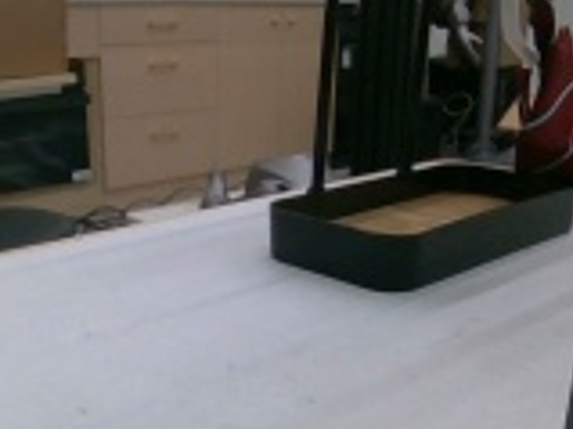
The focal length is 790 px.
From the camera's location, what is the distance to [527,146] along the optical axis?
53.2cm

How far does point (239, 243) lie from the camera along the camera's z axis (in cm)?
48.1

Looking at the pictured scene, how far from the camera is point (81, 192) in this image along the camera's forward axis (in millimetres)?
2930

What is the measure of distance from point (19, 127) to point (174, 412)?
2.645 m

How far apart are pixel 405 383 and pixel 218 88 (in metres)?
2.997

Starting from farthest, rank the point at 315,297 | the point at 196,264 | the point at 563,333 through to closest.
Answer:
1. the point at 196,264
2. the point at 315,297
3. the point at 563,333

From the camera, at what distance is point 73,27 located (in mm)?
2762

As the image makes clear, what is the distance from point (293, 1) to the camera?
341.0 cm

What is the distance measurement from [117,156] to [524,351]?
2.772 metres

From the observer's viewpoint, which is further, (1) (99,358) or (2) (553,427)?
(1) (99,358)

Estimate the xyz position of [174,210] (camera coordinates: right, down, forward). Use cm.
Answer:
(-43.8, -1.2, 300.4)

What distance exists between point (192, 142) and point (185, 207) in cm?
31.1

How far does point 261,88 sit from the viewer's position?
132.90 inches

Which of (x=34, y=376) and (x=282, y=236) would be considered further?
(x=282, y=236)

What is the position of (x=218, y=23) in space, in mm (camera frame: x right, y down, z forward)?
(-283, -750, 3167)

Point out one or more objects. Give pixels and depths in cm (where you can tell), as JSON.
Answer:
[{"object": "hanging cloth", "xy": [556, 73], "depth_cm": 52.1}, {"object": "tray", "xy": [423, 225]}]

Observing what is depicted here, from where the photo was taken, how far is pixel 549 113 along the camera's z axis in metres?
0.515

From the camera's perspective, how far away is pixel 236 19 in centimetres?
322.7
